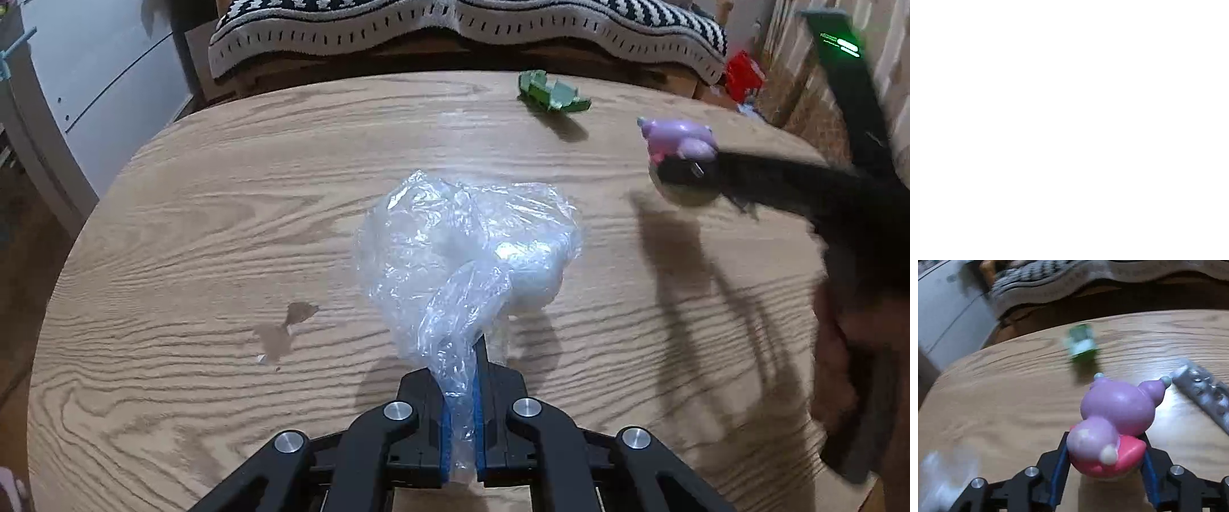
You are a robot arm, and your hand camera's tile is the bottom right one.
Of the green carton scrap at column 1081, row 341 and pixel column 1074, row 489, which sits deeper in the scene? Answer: green carton scrap at column 1081, row 341
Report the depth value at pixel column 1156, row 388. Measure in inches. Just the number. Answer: 4.4
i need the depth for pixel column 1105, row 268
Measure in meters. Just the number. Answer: 0.654
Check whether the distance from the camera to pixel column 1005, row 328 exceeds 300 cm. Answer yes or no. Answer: no
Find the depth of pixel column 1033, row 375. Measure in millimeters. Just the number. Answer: 264
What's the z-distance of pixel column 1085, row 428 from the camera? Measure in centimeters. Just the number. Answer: 9.8
